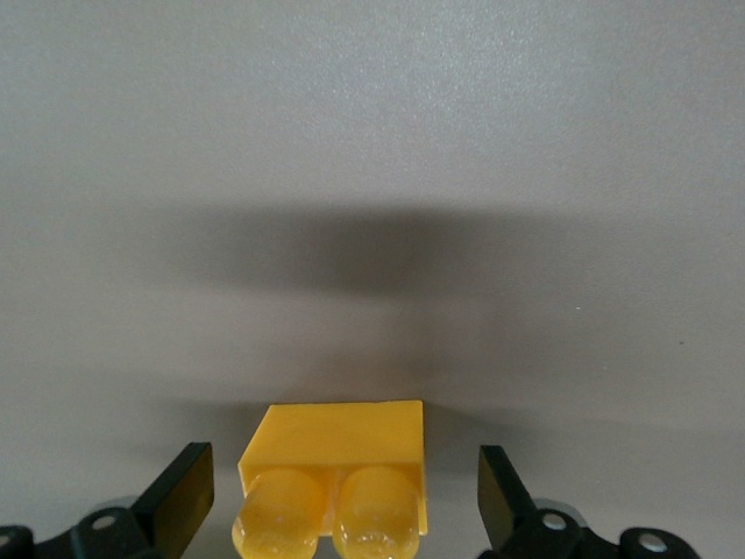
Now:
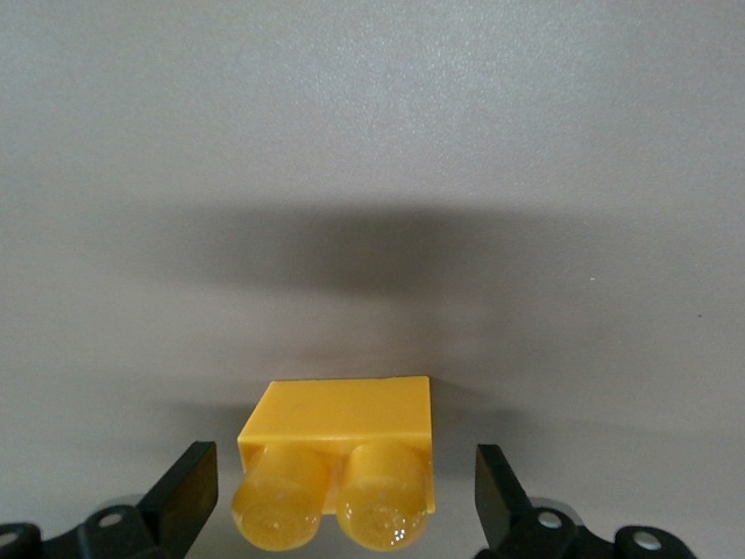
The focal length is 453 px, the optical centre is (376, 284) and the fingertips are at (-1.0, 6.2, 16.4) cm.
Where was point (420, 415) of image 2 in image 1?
[413, 440]
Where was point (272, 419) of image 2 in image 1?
[272, 444]
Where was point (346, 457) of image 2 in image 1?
[342, 481]
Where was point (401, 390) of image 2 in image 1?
[394, 415]
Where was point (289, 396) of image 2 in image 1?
[287, 421]
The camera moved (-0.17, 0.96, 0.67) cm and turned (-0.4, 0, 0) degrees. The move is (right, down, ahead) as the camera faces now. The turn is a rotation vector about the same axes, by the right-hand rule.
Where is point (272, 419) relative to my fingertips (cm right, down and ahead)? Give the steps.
Match in image 1: (272, 444)
Lens distortion: small
Without the rotation = (272, 444) rotated by (0.4, 0, 0) degrees = (272, 440)
Parallax in y = 440 - 419 = 21 px
Pixels from centre = 440 - 284 = 156 px
Depth = (focal length * move down - pixels from centre * move ahead) / parallax = (453 * 0.96 - 156 * 0.67) / 21 = (434.88 - 104.52) / 21 = 330.36 / 21 = 15.7 cm
Right of the camera = (x - centre x) * depth / focal length = (272 - 376) * 15.7 / 453 = -3.6 cm
Down from the camera = (y - centre y) * depth / focal length = (419 - 284) * 15.7 / 453 = 4.7 cm
Offset = (right, down, depth) - fingertips = (-3.6, 4.7, 15.7) - (-1.0, 6.2, 16.4) = (-2.6, -1.5, -0.7) cm
Is that point where the fingertips would close? maybe
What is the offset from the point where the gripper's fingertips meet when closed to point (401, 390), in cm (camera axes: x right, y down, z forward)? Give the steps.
Match in image 1: (394, 415)
Lens distortion: small
Without the rotation = (394, 415) rotated by (0.4, 0, 0) degrees = (394, 412)
Parallax in y = 412 - 390 = 22 px
Pixels from centre = 412 - 284 = 128 px
Depth = (focal length * move down - pixels from centre * move ahead) / parallax = (453 * 0.96 - 128 * 0.67) / 22 = (434.88 - 85.76) / 22 = 349.12 / 22 = 15.9 cm
Right of the camera = (x - centre x) * depth / focal length = (401 - 376) * 15.9 / 453 = 0.9 cm
Down from the camera = (y - centre y) * depth / focal length = (390 - 284) * 15.9 / 453 = 3.7 cm
Offset = (right, down, depth) - fingertips = (0.9, 3.7, 15.9) - (-1.0, 6.2, 16.4) = (1.9, -2.5, -0.5) cm
Is that point where the fingertips would close? no
